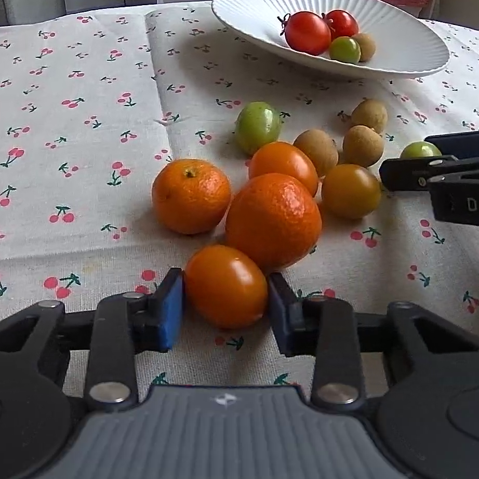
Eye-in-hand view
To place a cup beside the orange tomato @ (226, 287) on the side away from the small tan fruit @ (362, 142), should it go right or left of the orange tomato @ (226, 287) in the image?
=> left
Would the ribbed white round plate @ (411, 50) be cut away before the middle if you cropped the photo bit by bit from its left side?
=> no
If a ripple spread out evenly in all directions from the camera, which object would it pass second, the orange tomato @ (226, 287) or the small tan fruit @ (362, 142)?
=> the small tan fruit
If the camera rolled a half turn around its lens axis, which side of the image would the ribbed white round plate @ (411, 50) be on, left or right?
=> left
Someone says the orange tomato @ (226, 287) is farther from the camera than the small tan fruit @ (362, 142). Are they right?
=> no
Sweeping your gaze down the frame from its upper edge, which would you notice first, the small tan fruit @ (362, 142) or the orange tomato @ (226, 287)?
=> the small tan fruit
